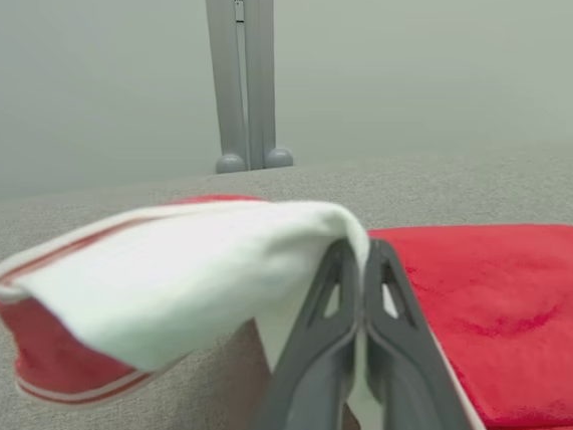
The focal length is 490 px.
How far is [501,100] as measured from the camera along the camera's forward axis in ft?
2.50

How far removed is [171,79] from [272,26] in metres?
0.14

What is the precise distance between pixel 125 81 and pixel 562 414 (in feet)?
1.95

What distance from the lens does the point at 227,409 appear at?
0.21 meters

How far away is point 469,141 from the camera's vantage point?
2.597ft

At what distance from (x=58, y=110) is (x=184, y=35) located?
0.18 meters

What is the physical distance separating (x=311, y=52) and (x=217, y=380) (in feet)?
1.72

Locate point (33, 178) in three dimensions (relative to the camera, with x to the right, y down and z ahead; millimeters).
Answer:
(-325, -48, 670)

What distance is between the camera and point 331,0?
625 millimetres

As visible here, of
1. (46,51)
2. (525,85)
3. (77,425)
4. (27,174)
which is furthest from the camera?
(525,85)

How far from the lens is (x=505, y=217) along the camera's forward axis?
33.3 centimetres

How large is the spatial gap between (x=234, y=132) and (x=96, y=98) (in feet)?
0.57

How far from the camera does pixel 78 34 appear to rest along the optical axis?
589mm

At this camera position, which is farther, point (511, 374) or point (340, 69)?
point (340, 69)

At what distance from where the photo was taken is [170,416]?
0.21 m

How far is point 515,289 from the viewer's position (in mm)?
216

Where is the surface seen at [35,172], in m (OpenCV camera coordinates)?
(-0.321, -0.055, 0.667)

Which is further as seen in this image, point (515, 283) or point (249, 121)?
point (249, 121)

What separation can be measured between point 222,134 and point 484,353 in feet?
1.82

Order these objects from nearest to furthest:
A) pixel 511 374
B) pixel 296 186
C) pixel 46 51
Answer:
pixel 511 374
pixel 296 186
pixel 46 51

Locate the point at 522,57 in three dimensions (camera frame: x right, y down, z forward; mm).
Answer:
(367, -246, 729)

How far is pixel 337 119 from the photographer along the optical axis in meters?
0.72

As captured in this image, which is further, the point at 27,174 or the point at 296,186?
the point at 27,174
